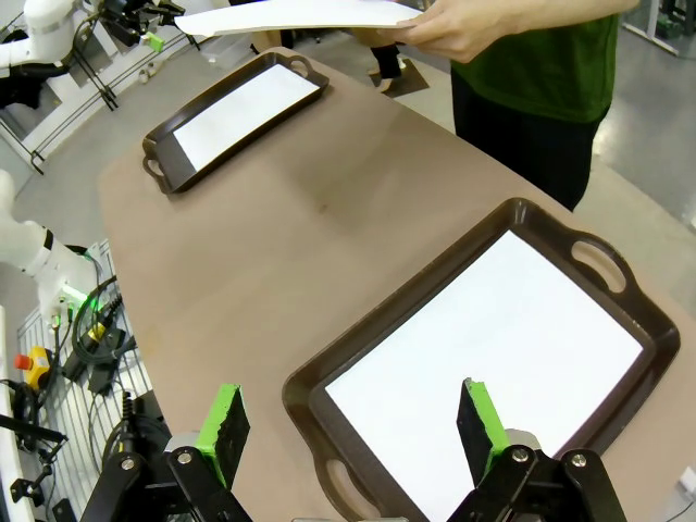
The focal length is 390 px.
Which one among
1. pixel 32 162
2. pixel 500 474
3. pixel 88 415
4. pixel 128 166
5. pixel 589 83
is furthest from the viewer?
pixel 32 162

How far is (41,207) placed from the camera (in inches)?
114.19

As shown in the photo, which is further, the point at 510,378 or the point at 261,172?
the point at 261,172

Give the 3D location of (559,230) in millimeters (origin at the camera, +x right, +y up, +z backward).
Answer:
(257, 52, -432)

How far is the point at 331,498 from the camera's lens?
1.117ft

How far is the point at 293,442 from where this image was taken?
416 millimetres

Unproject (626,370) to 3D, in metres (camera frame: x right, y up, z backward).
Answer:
(0.301, -0.106, -0.342)

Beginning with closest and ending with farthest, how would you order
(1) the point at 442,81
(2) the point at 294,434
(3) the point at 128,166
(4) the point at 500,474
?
(4) the point at 500,474
(2) the point at 294,434
(3) the point at 128,166
(1) the point at 442,81

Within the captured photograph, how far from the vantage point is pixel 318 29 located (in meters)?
2.762

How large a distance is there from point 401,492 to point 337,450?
82 millimetres

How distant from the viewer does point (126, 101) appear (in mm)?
3416

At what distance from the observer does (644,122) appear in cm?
152.9

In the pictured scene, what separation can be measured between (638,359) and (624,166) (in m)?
1.544

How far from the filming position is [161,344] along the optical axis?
535mm

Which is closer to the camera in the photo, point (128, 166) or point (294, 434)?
point (294, 434)

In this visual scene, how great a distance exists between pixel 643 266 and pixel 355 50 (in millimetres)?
2250

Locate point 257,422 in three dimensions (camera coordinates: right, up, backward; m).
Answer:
(-0.110, -0.179, -0.439)

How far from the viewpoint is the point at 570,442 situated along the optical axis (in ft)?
1.071

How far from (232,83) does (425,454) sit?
2.877ft

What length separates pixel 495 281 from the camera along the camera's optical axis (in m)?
0.441

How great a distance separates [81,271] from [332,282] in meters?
0.678

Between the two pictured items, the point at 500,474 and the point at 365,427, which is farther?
the point at 365,427

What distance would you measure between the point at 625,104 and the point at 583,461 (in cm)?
231.9
